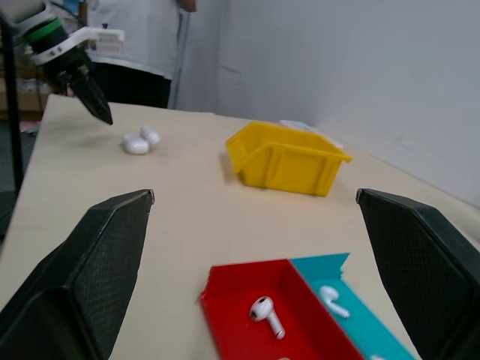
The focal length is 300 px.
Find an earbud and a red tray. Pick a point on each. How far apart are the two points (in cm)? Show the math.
Earbud: at (262, 310), depth ≈ 22.3 cm
Red tray: at (313, 337), depth ≈ 21.7 cm
Offset in the image plane ≈ 4.1 cm
Depth offset = 22.3 - 21.7 = 0.6 cm
Straight-line distance = sqrt(offset in the image plane^2 + depth offset^2) = sqrt(4.1^2 + 0.6^2) = 4.1 cm
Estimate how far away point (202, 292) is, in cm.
23.3
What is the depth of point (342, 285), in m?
0.287
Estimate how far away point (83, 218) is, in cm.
7.1
